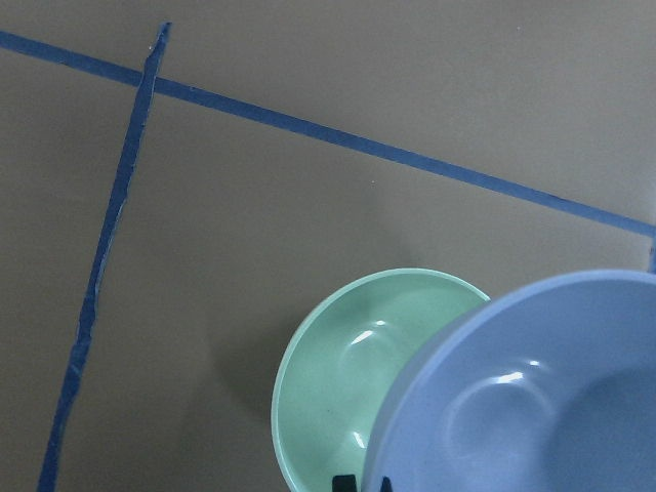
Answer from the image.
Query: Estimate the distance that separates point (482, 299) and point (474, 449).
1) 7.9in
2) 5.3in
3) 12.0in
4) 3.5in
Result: 4
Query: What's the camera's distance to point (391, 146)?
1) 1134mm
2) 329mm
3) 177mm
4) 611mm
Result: 2
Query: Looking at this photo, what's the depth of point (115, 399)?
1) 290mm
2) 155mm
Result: 1
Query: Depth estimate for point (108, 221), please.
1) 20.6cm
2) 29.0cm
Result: 2
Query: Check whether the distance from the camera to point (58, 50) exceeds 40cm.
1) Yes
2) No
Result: 2
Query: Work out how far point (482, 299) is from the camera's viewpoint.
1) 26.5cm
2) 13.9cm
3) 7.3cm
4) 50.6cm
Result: 1
